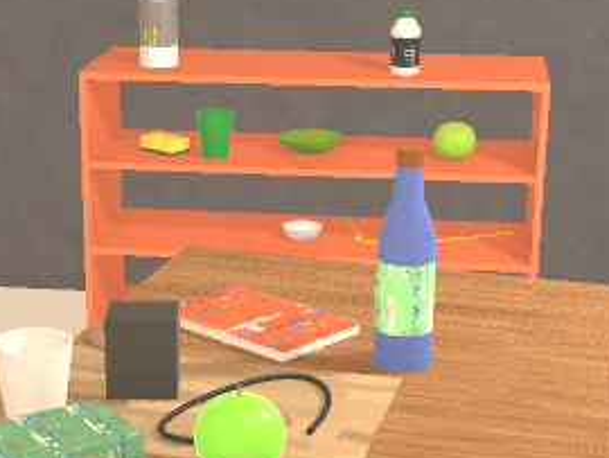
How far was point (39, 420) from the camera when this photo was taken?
1.364 meters

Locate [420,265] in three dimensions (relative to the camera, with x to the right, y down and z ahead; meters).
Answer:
(0.118, 0.037, 1.577)

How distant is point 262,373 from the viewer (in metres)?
1.590

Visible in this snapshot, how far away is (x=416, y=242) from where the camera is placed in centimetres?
156.9

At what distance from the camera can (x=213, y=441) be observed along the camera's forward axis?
1.311 metres

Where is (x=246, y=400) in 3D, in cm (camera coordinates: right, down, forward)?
(-5.0, 14.8, 132.7)

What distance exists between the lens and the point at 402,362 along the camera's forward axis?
160.3cm

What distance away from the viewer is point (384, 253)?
1582 mm

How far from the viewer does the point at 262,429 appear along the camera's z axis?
131.2cm

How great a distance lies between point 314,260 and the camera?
1.980 metres

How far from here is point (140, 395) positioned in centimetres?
151.3
